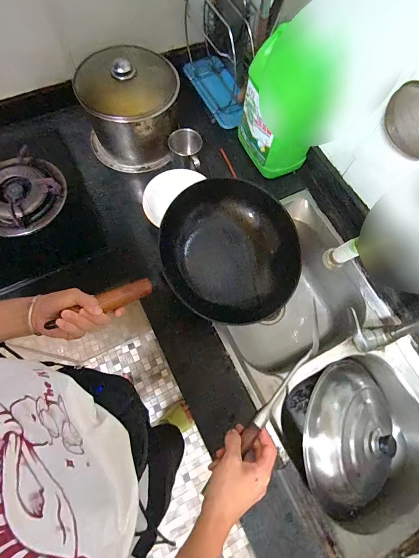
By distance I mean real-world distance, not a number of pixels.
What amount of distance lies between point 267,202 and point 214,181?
115 millimetres

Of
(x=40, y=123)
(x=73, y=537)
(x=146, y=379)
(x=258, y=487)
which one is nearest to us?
(x=73, y=537)

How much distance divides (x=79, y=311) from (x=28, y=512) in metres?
0.25

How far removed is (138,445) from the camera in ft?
1.63

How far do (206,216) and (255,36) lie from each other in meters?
0.45

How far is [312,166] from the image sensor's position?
80.6cm

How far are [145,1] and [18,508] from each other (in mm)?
974

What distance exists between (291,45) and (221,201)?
36.4 cm

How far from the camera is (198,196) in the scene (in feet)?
2.00

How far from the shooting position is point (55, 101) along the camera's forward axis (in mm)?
806

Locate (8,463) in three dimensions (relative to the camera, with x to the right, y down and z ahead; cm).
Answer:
(-16.6, 15.3, 25.7)

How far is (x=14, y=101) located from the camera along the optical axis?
0.79 m

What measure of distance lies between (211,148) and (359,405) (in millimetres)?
735

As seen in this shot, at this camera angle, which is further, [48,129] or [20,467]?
[48,129]

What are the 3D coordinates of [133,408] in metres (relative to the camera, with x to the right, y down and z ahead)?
(-0.127, 0.215, 0.518)

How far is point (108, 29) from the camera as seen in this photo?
791 millimetres

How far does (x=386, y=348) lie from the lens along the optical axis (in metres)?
0.71

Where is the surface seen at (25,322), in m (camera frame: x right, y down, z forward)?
(-0.264, 0.063, 0.443)

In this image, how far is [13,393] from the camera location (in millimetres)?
317

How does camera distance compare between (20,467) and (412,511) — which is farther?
(412,511)

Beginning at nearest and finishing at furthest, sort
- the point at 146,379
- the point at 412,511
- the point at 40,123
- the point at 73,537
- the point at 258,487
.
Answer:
the point at 73,537
the point at 258,487
the point at 412,511
the point at 40,123
the point at 146,379

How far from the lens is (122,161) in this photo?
799 millimetres

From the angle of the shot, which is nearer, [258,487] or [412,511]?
[258,487]
